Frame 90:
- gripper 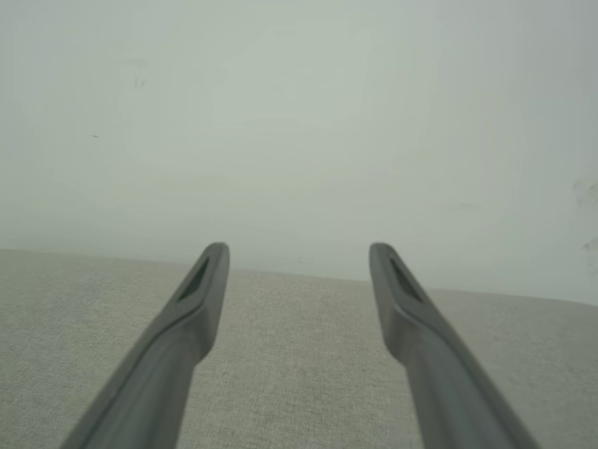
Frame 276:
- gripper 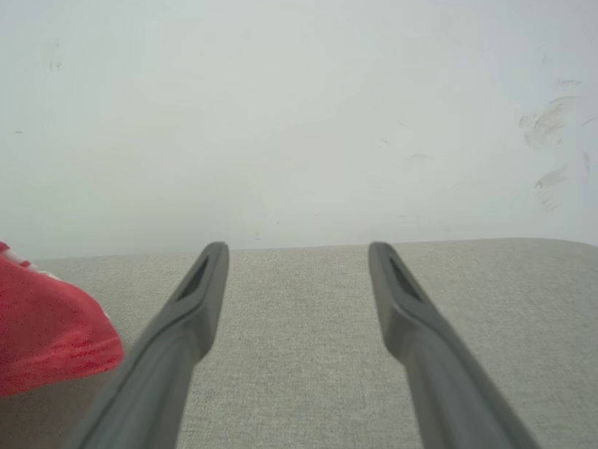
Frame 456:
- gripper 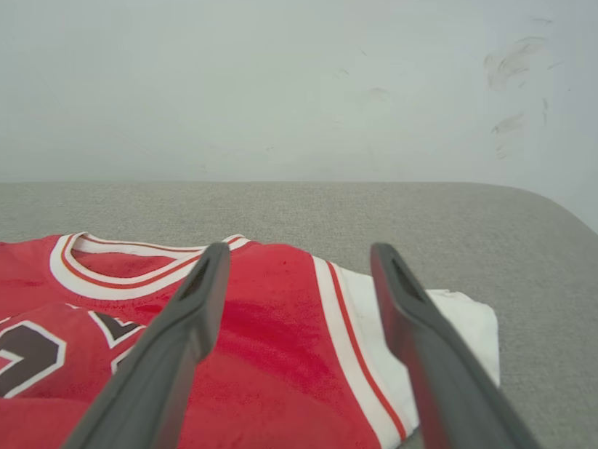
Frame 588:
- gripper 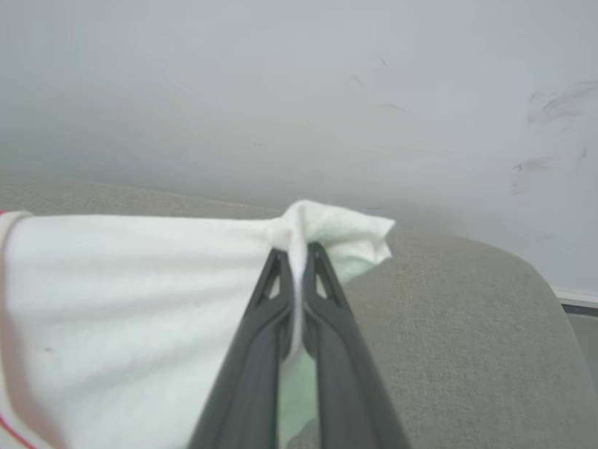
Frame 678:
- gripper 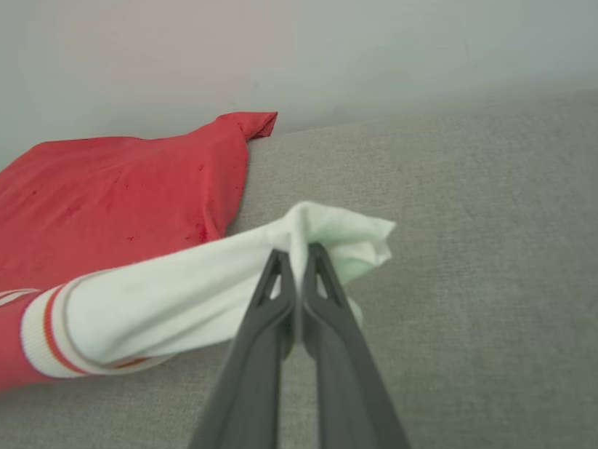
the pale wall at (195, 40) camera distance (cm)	37.8
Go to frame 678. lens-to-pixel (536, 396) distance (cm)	15.3
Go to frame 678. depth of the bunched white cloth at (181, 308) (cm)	13.5
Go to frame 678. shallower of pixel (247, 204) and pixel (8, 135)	pixel (247, 204)
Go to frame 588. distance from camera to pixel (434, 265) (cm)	38.8
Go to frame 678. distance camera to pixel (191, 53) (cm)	38.9
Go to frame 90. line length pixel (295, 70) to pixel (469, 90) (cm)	25.5
